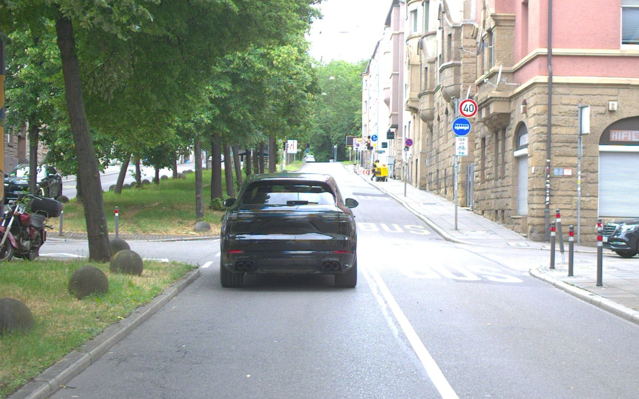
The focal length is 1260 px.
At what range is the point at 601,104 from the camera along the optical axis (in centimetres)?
3637

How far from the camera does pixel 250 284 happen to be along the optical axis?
17.7 metres

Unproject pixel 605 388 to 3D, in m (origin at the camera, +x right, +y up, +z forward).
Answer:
(2.25, -1.48, 9.85)

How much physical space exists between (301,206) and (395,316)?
3.08 meters

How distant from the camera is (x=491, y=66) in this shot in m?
44.9

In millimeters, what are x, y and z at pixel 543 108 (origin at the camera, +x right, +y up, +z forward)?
(6616, 2669, 37085)

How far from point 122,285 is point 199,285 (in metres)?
2.81

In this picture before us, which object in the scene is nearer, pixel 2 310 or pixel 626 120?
pixel 2 310

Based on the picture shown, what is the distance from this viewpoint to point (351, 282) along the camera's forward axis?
58.1 ft

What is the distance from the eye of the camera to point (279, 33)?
22538mm

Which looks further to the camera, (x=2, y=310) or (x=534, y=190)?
(x=534, y=190)

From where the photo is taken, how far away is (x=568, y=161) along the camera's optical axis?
119 feet

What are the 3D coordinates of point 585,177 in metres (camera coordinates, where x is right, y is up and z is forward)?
(7.71, 0.63, 36.37)

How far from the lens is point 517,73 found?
135 feet

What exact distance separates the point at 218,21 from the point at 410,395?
42.1 ft

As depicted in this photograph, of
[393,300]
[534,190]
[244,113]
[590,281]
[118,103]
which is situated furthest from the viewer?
[534,190]

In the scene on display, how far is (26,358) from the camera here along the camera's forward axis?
967cm

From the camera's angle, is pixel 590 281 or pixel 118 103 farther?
pixel 118 103

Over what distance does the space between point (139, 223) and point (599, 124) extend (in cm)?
1354

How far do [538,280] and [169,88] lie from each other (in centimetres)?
717

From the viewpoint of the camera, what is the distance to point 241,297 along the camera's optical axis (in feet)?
55.5

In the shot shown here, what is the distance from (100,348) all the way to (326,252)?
652 centimetres

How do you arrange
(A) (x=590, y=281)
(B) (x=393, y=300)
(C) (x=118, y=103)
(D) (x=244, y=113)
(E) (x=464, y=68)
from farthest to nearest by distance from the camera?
(E) (x=464, y=68), (D) (x=244, y=113), (C) (x=118, y=103), (A) (x=590, y=281), (B) (x=393, y=300)
